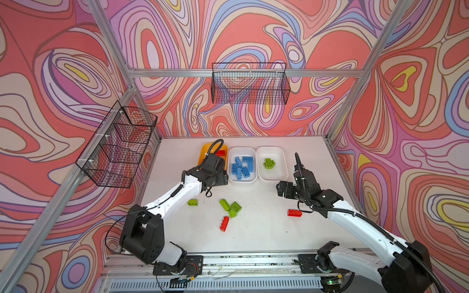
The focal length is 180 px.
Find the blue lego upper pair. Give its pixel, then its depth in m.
(238, 164), 1.064 m
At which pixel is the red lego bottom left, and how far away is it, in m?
(224, 222), 0.845 m
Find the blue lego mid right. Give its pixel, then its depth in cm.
(245, 159), 108.8 cm
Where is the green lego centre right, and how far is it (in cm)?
(270, 166), 103.8 cm
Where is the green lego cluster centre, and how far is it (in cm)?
(233, 209), 89.0 cm
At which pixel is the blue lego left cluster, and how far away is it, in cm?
(234, 167), 105.1 cm
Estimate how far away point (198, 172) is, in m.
0.617
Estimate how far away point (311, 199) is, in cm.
60.1
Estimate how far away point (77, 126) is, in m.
0.638
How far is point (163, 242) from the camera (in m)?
0.469
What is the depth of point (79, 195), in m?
0.644
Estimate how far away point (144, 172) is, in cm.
110.8
